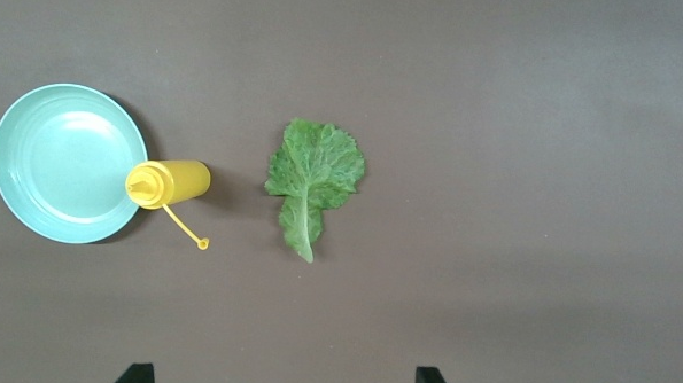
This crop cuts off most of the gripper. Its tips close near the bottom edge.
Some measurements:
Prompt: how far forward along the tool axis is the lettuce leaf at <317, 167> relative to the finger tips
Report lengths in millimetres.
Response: 393 millimetres.

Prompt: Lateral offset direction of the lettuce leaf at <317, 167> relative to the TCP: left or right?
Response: Right.

